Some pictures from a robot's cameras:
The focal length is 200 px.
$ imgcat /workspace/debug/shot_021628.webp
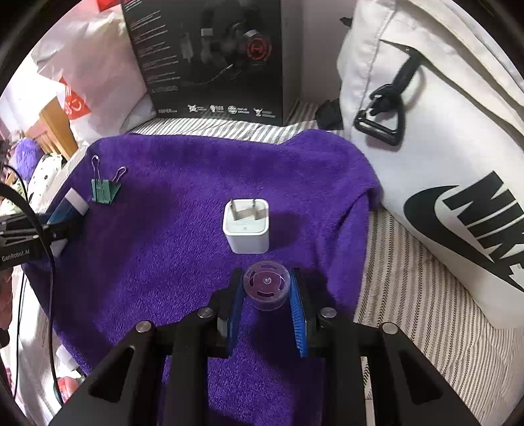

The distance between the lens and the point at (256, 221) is 4.8 in.
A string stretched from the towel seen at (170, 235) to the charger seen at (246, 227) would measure 2.9 in.
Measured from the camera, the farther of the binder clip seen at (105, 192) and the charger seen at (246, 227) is the binder clip.
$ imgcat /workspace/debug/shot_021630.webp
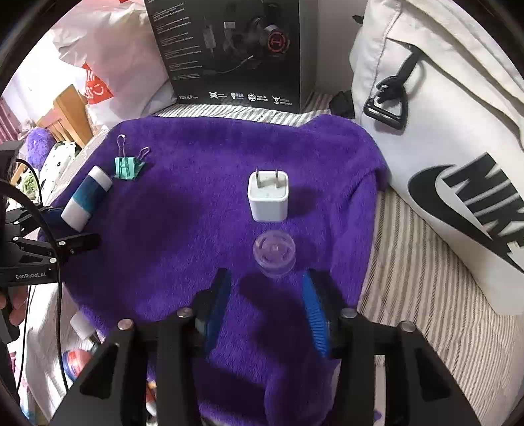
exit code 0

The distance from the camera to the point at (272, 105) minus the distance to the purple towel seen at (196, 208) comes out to 2.9 in.
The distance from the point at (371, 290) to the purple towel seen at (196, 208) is 6.1 in.
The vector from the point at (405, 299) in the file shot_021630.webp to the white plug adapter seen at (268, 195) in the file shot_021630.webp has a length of 5.1 in.
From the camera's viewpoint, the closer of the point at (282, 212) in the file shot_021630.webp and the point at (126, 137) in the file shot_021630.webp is the point at (282, 212) in the file shot_021630.webp.
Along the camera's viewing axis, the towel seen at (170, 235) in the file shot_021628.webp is 6.0 in out.
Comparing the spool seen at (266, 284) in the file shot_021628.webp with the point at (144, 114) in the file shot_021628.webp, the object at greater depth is the point at (144, 114) in the file shot_021628.webp.
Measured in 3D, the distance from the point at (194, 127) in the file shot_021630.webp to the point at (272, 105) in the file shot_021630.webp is 4.4 in.
